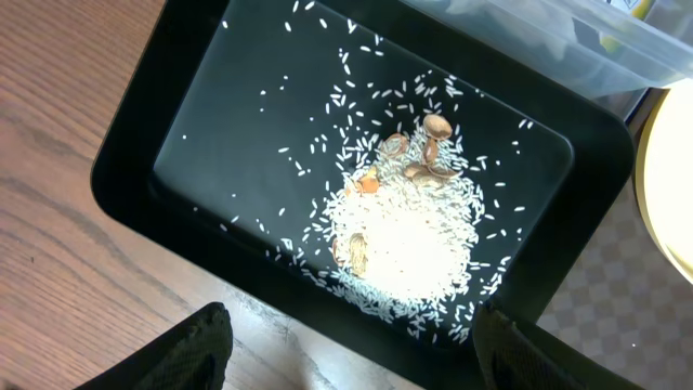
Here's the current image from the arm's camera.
1. i need the depth for the spot at pixel [397, 170]
I need it in inches.
9.1
2. How far into the scene is the spot at pixel [100, 221], counting from the camera, in inches?
10.0
3. Range to the spot at pixel [246, 217], in inches?
9.6
4. The spot at pixel [57, 22] — depth, in inches?
9.6
5. In this picture, how far from the camera is the spot at pixel [31, 38], in inches?
9.7
